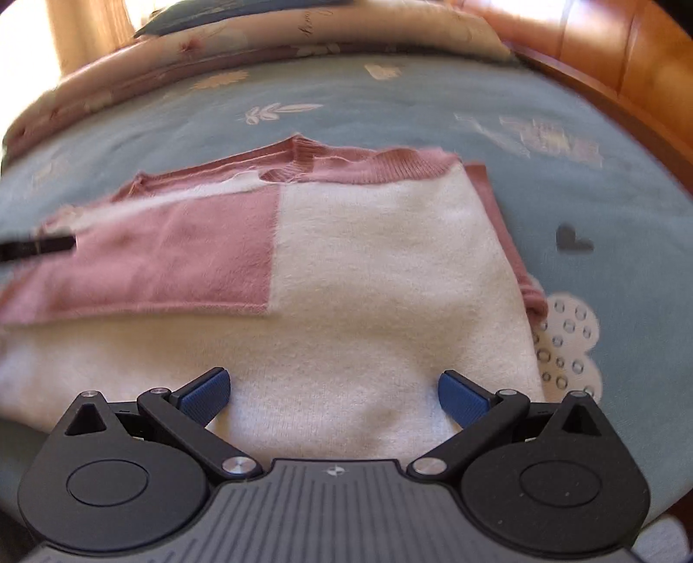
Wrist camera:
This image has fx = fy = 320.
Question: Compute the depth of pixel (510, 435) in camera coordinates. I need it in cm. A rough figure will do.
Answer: 7 cm

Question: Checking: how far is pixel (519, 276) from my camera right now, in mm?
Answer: 172 mm

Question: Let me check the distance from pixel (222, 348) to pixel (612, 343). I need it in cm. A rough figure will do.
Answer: 24 cm

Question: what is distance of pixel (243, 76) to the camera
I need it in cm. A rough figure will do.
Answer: 60 cm

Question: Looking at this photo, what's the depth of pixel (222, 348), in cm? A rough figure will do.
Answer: 16 cm

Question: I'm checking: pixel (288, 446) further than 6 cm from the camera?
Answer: Yes

